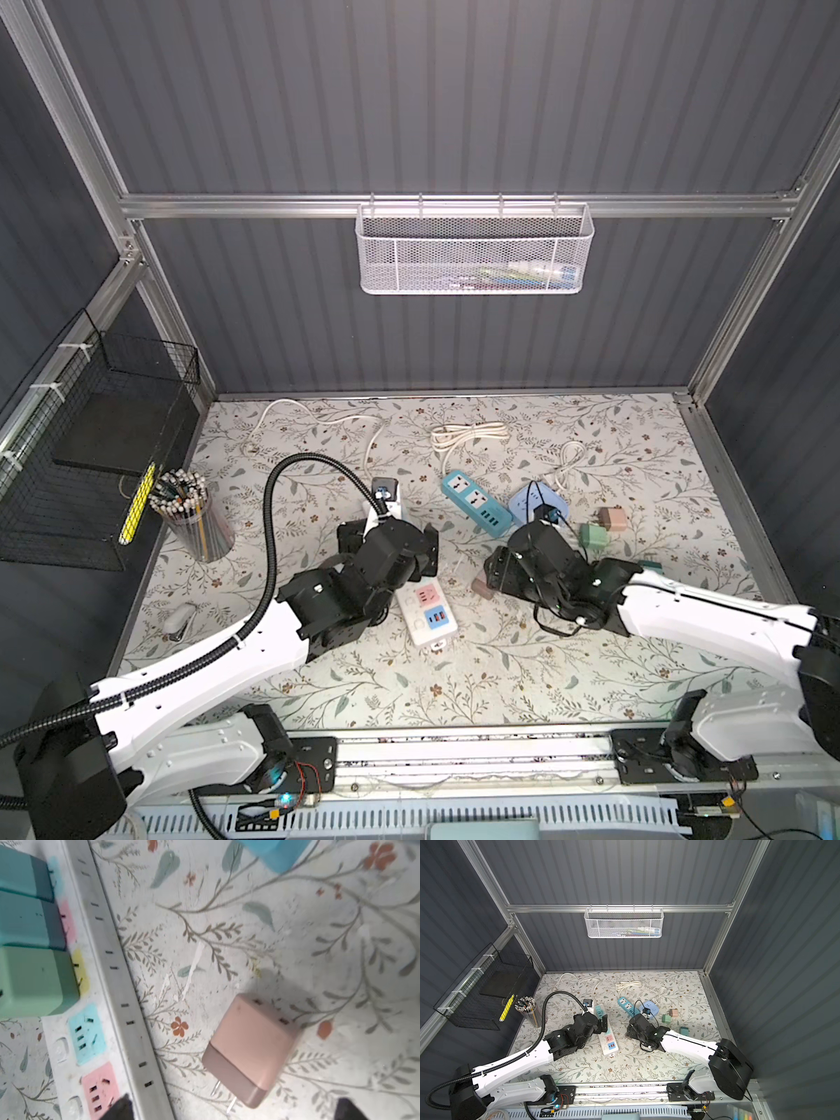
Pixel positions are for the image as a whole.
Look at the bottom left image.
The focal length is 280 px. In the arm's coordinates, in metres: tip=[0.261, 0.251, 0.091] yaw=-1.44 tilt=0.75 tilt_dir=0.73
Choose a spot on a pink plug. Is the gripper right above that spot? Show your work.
Pink plug: at (249, 1049)
Where the gripper would land: (284, 1068)
Offset right in the image ≈ -0.018 m
Offset up in the image ≈ 0.008 m
Image right, in the arm's axes = (cos(yaw), sin(yaw)) = (cos(-1.44), sin(-1.44)) = (0.130, -0.991)
Image up, in the arm's axes = (-sin(yaw), cos(yaw)) = (0.991, 0.130)
Move = offset right × image right + offset up × image up = -0.018 × (0.130, -0.991) + 0.008 × (0.991, 0.130) = (0.006, 0.019) m
New position = tip + move = (0.261, 0.251) + (0.006, 0.019) = (0.267, 0.270) m
Length of the move = √(0.006² + 0.019²) = 0.01992 m
Lined up (within 0.02 m)? 0.01992 < 0.02, so yes
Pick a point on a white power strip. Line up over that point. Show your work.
White power strip: at (118, 969)
Where the gripper would land: (284, 1068)
Offset right in the image ≈ -0.133 m
Offset up in the image ≈ 0.055 m
Image right, in the arm's axes = (cos(yaw), sin(yaw)) = (cos(-1.44), sin(-1.44)) = (0.130, -0.991)
Image up, in the arm's axes = (-sin(yaw), cos(yaw)) = (0.991, 0.130)
Move = offset right × image right + offset up × image up = -0.133 × (0.130, -0.991) + 0.055 × (0.991, 0.130) = (0.037, 0.139) m
New position = tip + move = (0.261, 0.251) + (0.037, 0.139) = (0.298, 0.390) m
Length of the move = √(0.037² + 0.139²) = 0.144 m
Already lined up (within 0.02 m)? 0.144 ≥ 0.02, so no
